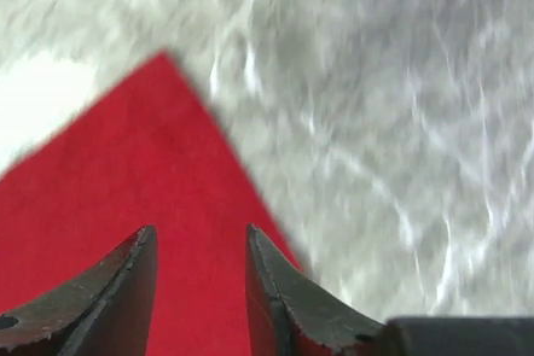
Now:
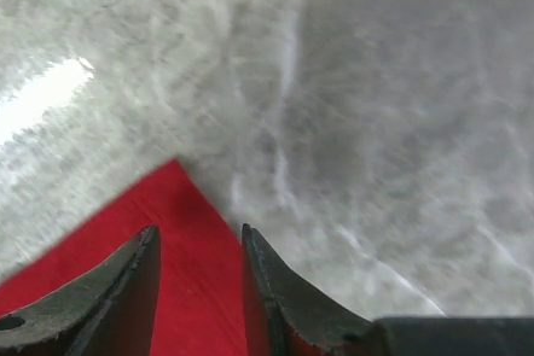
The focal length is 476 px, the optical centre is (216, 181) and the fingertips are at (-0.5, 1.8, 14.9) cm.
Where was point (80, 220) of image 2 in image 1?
[68, 117]
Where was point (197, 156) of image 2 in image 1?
[181, 47]
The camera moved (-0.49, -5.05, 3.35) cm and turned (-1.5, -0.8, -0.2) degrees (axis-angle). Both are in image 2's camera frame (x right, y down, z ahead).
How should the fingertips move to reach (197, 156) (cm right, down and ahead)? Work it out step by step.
Match in image 1: (181, 47)
Lens distortion: small
With the camera's turn undone = (181, 47) rotated by (1.5, 0.8, 0.2) degrees = (188, 33)
Disparity in y = 33 - 156 = -123 px
Pixels from centre = 33 - 181 = -148 px
Depth = (focal length · move down - pixels from centre · move ahead) / disparity = (476 · (-5.05) - (-148) · 3.35) / (-123) = (-2403.8 - (-495.8)) / (-123) = -1908 / (-123) = 15.5 cm
Right of the camera = (x - centre x) · depth / focal length = (197 - 216) · 15.5 / 476 = -0.6 cm
Down from the camera = (y - centre y) · depth / focal length = (156 - 181) · 15.5 / 476 = -0.8 cm
From the fingertips = (right, down, depth) - fingertips = (-0.6, -0.8, 15.5) - (-0.5, 1.8, 14.9) = (-0.1, -2.6, 0.6) cm
Between the fingers? no
